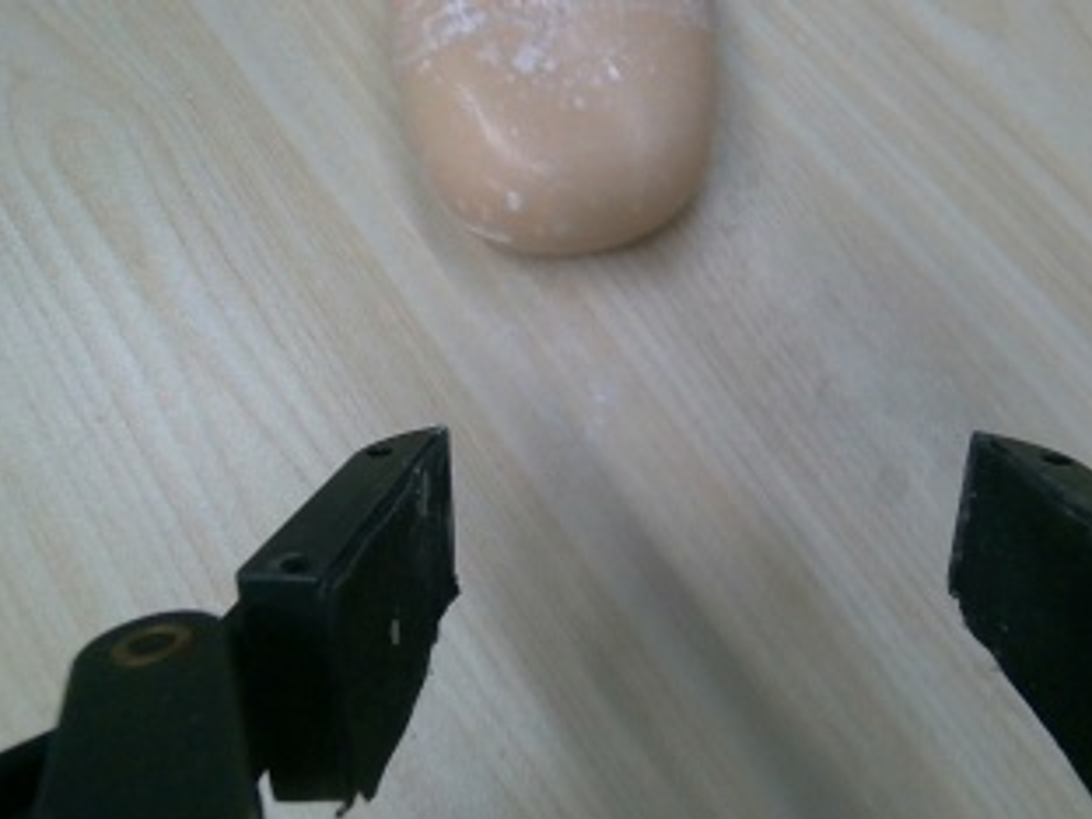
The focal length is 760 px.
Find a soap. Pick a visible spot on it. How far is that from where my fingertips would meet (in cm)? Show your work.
Where the fingertips would meet: pixel (688, 463), depth ≈ 11.2 cm
Soap: pixel (554, 113), depth ≈ 12.3 cm
Ahead = object depth − fingertip depth = 12.3 − 11.2 = 1.1 cm
Right of the fingertips ≈ -2.1 cm
Down from the fingertips ≈ -5.6 cm
Distance = √(ahead² + right² + down²) = √(1.1² + (-2.1)² + (-5.6)²) = 6.1 cm
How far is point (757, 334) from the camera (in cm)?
14.5
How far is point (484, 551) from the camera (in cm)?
13.8
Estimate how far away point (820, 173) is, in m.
0.15
